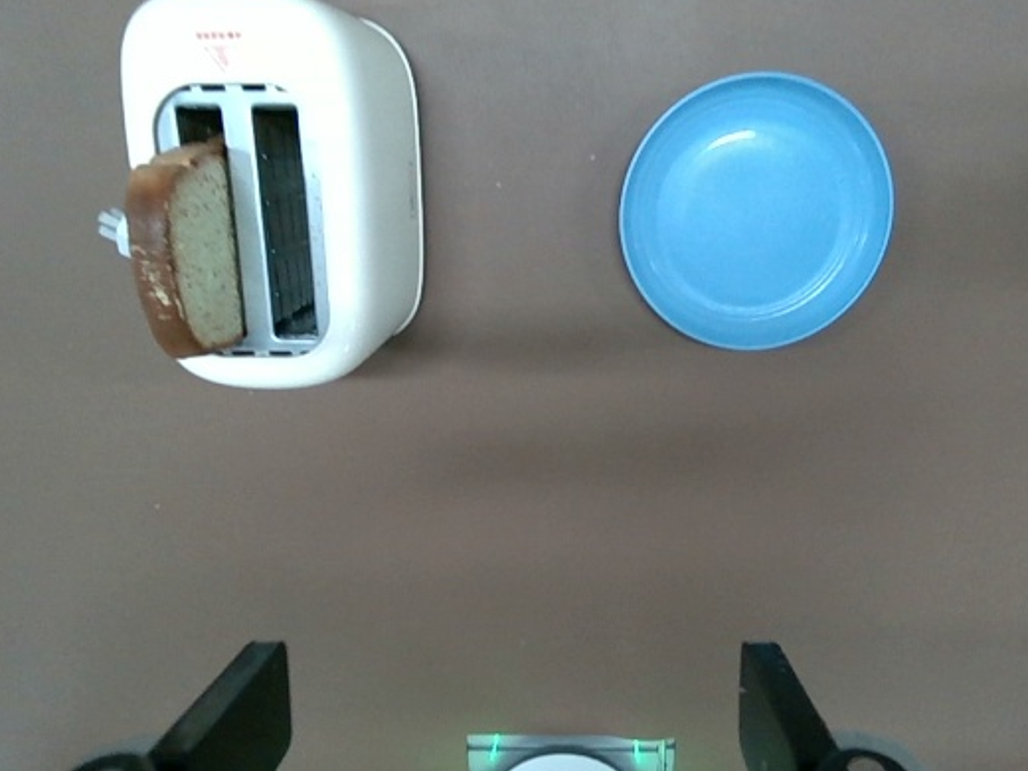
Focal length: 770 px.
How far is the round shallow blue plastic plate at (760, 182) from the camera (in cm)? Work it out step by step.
Actual size ≈ 19.7 cm
Edges: (757, 74), (757, 348)
Size in pixels = 348 - 74 = 274 px
Depth = focal length · actual size / size in pixels = 770 · 19.7 / 274 = 55.4 cm
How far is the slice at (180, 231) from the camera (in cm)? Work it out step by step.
Actual size ≈ 10.2 cm
Edges: (171, 150), (196, 354)
Size in pixels = √((196 - 171)² + (354 - 150)²) = 206 px
Depth = focal length · actual size / size in pixels = 770 · 10.2 / 206 = 38.1 cm
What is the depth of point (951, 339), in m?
0.60
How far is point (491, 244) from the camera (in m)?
0.58
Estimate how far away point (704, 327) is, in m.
0.58
